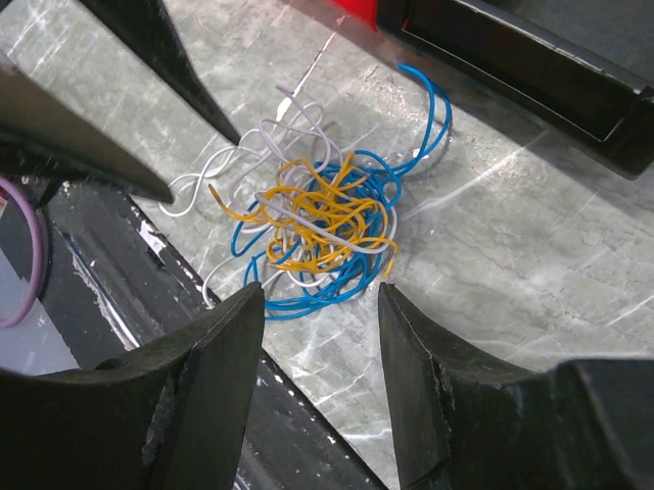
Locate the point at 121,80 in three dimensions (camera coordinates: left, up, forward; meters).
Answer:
(0.164, 0.125, 0.305)

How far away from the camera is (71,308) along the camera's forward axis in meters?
0.300

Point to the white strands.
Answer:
(199, 179)

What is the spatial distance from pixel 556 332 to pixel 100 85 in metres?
0.355

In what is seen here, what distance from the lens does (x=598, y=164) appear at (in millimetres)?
159

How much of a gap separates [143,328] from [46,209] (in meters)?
0.153

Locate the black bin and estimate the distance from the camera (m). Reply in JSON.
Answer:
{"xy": [532, 61], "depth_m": 0.136}

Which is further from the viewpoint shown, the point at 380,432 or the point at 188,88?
the point at 380,432

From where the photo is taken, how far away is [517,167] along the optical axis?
173 millimetres

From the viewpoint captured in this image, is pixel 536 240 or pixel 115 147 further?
pixel 536 240

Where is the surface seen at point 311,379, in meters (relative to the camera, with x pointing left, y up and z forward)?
(0.012, -0.071, 0.208)

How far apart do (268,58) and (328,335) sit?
16.7 centimetres

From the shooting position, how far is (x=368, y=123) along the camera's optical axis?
0.207 meters

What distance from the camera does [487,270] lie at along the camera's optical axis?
175 mm

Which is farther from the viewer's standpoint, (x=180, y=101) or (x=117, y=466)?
(x=180, y=101)

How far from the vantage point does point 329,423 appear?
20.2 centimetres

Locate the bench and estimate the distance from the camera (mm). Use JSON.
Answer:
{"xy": [532, 266], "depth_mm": 167}

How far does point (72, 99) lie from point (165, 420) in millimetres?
362

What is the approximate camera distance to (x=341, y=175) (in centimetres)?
19.6

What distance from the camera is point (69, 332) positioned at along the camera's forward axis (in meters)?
0.298
